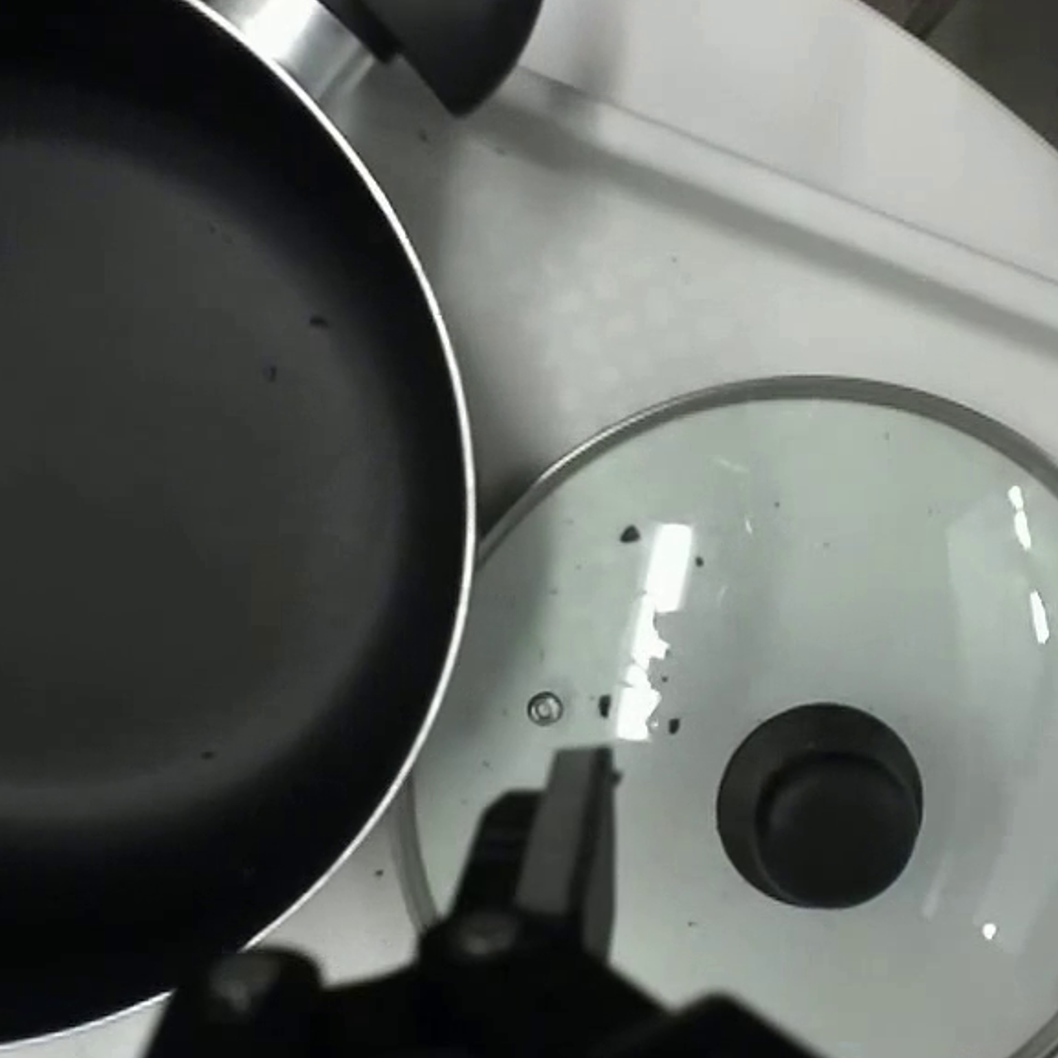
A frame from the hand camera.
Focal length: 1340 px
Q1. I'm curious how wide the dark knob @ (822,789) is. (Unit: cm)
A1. 6.2 cm

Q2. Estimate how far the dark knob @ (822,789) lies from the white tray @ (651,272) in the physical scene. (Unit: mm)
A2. 160 mm

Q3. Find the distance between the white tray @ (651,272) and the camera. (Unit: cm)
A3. 39.8 cm

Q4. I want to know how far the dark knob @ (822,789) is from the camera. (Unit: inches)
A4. 15.0 in

